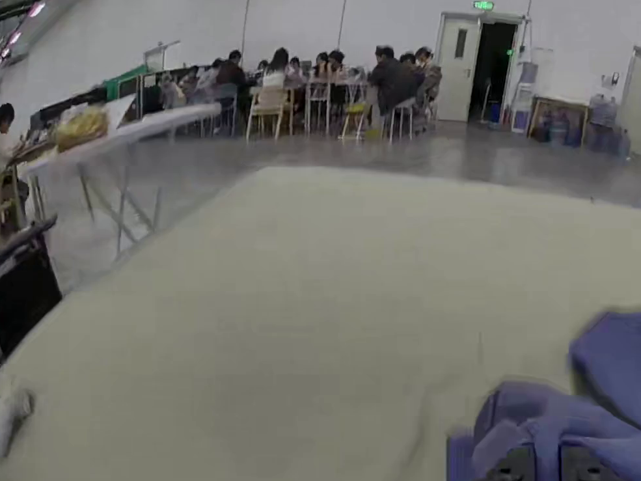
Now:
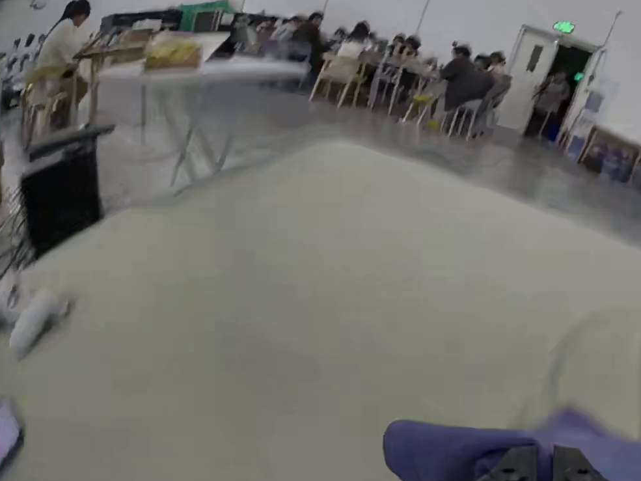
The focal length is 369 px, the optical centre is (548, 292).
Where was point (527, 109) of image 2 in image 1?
[464, 95]
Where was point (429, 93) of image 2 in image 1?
[363, 102]
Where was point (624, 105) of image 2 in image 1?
[560, 70]
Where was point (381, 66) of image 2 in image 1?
[308, 88]
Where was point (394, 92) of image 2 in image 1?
[327, 110]
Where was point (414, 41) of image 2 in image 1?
[337, 56]
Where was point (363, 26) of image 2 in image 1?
[282, 52]
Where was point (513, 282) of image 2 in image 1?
[457, 263]
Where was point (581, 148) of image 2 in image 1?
[526, 121]
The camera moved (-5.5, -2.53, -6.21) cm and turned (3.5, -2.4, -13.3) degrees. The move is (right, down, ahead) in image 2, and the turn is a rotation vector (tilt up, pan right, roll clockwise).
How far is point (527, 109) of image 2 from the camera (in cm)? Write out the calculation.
In image 1: (464, 95)
Lens distortion: too large to triangulate
Depth by eye ≈ 654.3 cm
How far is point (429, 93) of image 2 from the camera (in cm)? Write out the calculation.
In image 1: (363, 102)
Lens distortion: too large to triangulate
Depth by eye ≈ 430.5 cm
